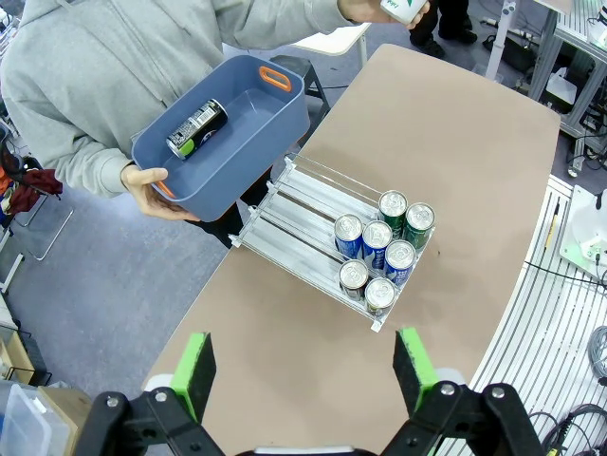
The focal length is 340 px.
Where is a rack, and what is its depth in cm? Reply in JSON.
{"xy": [289, 228], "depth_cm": 75.8}
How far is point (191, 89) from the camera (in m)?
0.571
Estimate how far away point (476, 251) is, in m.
0.669
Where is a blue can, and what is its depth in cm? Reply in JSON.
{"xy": [348, 225], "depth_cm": 59.3}
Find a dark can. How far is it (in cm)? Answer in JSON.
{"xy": [210, 119], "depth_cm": 56.2}
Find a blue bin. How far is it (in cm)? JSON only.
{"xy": [262, 97], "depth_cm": 62.5}
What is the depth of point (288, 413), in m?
0.616
